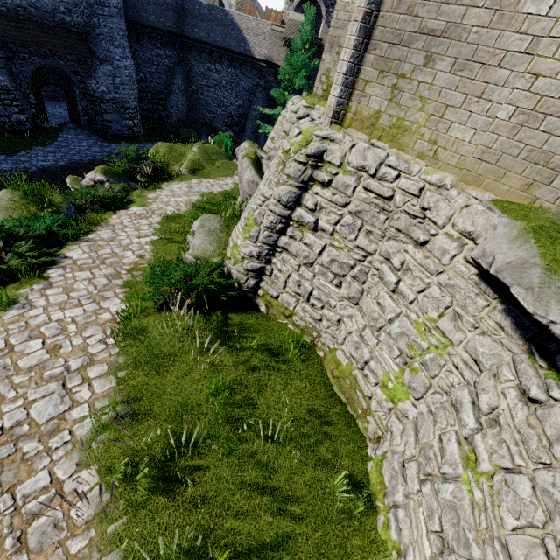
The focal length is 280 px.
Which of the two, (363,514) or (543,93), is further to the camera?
(363,514)

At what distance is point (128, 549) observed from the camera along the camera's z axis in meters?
3.54

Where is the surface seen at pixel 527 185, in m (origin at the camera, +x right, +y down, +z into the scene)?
(3.68, -1.40, 4.16)

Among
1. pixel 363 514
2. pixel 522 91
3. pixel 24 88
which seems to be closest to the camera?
pixel 522 91

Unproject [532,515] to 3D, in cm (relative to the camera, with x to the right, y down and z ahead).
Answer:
(241, 226, 268)

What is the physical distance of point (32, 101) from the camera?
2078 centimetres

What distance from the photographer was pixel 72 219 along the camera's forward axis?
9852mm

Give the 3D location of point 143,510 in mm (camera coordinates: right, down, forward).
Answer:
(-1875, 3157, 3834)

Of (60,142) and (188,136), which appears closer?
(60,142)

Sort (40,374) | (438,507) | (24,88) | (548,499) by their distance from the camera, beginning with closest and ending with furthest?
(548,499)
(438,507)
(40,374)
(24,88)

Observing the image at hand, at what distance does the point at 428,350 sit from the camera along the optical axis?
4559 mm

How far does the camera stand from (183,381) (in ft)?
17.6

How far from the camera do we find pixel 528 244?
305cm

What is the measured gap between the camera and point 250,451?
4.71 metres

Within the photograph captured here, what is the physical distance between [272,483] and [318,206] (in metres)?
5.19

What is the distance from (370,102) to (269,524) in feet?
23.8

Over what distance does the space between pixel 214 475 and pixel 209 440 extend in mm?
539

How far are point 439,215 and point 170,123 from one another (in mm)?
31621

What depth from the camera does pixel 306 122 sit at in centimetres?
593

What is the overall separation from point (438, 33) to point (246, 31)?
26.7 metres

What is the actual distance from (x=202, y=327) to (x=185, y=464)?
276cm

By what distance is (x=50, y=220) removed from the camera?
8.68 m

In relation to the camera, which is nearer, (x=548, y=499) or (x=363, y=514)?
(x=548, y=499)
